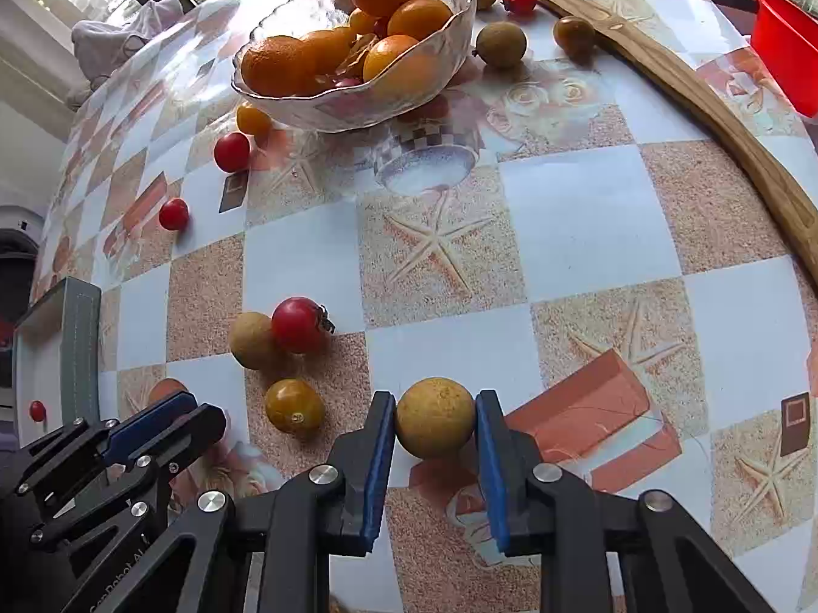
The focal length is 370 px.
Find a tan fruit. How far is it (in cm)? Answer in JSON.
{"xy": [436, 411], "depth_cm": 10.7}
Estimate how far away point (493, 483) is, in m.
0.079
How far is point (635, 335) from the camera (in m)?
0.126
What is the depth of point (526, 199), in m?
0.146
